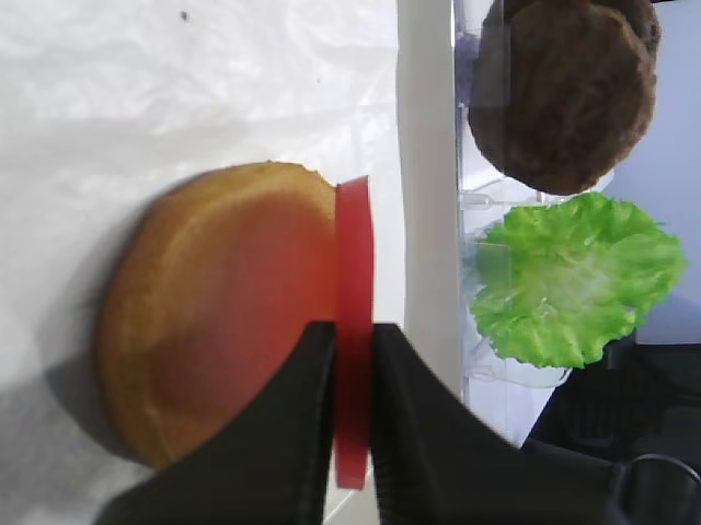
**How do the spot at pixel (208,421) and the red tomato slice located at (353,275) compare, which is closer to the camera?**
Pretty sure it's the red tomato slice located at (353,275).

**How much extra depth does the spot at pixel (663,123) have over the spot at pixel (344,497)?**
The spot at pixel (663,123) sits 153.3 centimeters further back.

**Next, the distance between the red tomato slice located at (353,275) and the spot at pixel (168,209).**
approx 5.8 centimeters

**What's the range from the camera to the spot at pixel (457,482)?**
About 6.0 centimeters.

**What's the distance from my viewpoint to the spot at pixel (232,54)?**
It's about 15.9 centimeters away.

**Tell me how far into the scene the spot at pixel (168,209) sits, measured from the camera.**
Close to 13.7 centimeters.

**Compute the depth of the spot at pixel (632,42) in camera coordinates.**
Somewhere near 23.7 centimeters.

